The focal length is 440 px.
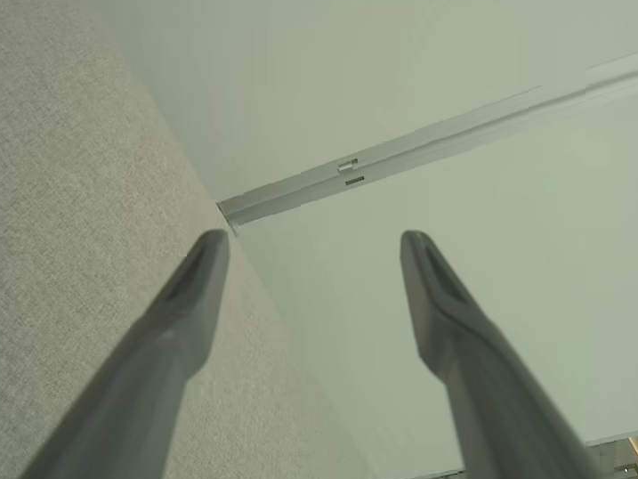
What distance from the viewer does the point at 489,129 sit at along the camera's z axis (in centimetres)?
72.2

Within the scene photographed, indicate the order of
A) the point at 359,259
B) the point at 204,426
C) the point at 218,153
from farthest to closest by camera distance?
the point at 359,259 → the point at 218,153 → the point at 204,426

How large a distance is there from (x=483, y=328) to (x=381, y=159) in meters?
0.69

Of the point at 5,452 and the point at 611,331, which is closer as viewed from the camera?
the point at 5,452

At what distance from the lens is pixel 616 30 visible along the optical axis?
63.6 centimetres

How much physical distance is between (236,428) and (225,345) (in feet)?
0.22

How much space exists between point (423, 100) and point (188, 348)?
682 millimetres

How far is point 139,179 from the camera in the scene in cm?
31.7

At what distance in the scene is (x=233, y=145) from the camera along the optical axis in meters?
0.72

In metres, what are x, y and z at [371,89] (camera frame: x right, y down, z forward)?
(0.083, -0.237, 0.676)

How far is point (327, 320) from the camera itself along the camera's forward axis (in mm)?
954

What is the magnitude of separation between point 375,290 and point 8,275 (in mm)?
769

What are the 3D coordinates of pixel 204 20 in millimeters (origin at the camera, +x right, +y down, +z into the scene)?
(-168, -324, 616)

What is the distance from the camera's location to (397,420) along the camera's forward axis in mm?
1130

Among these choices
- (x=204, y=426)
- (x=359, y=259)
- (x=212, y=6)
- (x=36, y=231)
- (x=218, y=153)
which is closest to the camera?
(x=36, y=231)

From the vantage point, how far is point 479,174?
77.2 centimetres

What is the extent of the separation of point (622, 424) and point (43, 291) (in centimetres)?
137.9

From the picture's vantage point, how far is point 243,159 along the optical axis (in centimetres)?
73.9

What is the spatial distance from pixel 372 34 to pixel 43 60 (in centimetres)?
49.5

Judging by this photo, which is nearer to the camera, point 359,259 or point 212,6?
point 212,6

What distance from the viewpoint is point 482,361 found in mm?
76

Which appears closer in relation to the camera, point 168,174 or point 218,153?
point 168,174

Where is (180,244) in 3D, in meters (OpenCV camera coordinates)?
(-0.111, 0.003, 0.344)
